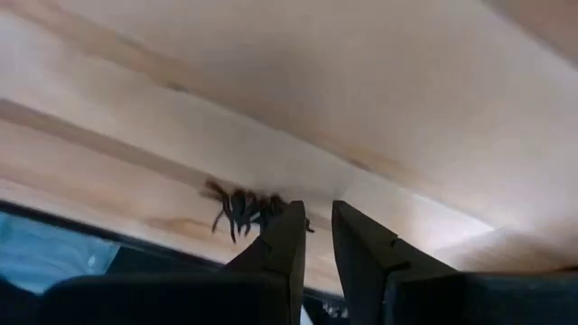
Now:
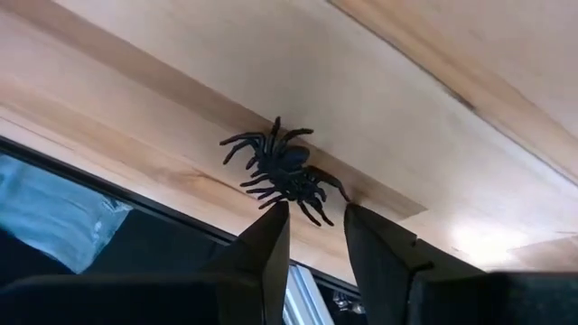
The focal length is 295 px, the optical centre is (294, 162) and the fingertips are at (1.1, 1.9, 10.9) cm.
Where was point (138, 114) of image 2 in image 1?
[130, 182]
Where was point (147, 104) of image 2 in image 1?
[137, 176]
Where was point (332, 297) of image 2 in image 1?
[322, 305]
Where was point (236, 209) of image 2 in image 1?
[217, 242]
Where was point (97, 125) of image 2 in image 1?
[95, 190]
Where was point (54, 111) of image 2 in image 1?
[57, 182]
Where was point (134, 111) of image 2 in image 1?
[126, 180]
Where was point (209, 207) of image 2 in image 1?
[195, 241]
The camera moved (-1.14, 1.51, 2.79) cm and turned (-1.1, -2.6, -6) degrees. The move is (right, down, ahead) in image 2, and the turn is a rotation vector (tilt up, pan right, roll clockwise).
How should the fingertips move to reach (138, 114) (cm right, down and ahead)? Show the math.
Same point in image 1: (130, 182)
Lens distortion: small
Corrected for the turn = (130, 182) rotated by (1.1, 2.6, 6) degrees = (146, 160)
Shift in y = 160 − 114 = 46 px
Pixels from centre = 160 − 162 = -2 px
Depth = (focal length × move down − pixels from centre × move ahead) ÷ shift = (295 × 1.51 − (-2) × 2.79) ÷ 46 = (445.45 − (-5.58)) ÷ 46 = 451.03 ÷ 46 = 9.8 cm
Right of the camera = (x − centre x) × depth ÷ focal length = (138 − 294) × 9.8 ÷ 295 = -5.2 cm
Down from the camera = (y − centre y) × depth ÷ focal length = (114 − 162) × 9.8 ÷ 295 = -1.6 cm
From the fingertips = (right, down, depth) − fingertips = (-5.2, -1.6, 9.8) − (1.1, 1.9, 10.9) = (-6.3, -3.5, -1.1) cm
If I closed now, would that point be between the fingertips? no
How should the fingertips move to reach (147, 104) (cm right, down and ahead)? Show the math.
Same point in image 1: (137, 176)
Lens distortion: small
Corrected for the turn = (137, 176) rotated by (1.1, 2.6, 6) degrees = (154, 155)
Shift in y = 155 − 104 = 51 px
Pixels from centre = 155 − 162 = -7 px
Depth = (focal length × move down − pixels from centre × move ahead) ÷ shift = (295 × 1.51 − (-7) × 2.79) ÷ 51 = (445.45 − (-19.53)) ÷ 51 = 464.98 ÷ 51 = 9.1 cm
Right of the camera = (x − centre x) × depth ÷ focal length = (147 − 294) × 9.1 ÷ 295 = -4.5 cm
Down from the camera = (y − centre y) × depth ÷ focal length = (104 − 162) × 9.1 ÷ 295 = -1.8 cm
From the fingertips = (right, down, depth) − fingertips = (-4.5, -1.8, 9.1) − (1.1, 1.9, 10.9) = (-5.6, -3.7, -1.8) cm
If I closed now, would that point be between the fingertips? no
